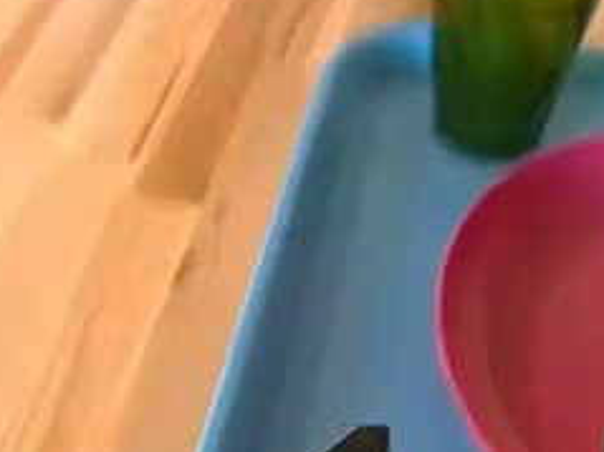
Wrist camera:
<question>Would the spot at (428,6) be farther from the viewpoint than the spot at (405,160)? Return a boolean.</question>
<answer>True</answer>
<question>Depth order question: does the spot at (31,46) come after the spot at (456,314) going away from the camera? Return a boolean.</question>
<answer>True</answer>
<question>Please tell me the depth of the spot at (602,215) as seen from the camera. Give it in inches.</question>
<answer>16.8</answer>
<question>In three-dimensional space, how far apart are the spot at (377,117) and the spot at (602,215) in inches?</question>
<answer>5.7</answer>
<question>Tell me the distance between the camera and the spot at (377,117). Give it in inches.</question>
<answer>19.3</answer>
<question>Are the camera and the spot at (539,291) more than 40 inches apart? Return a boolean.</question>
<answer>False</answer>
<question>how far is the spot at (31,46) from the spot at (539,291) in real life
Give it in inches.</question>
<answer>13.4</answer>
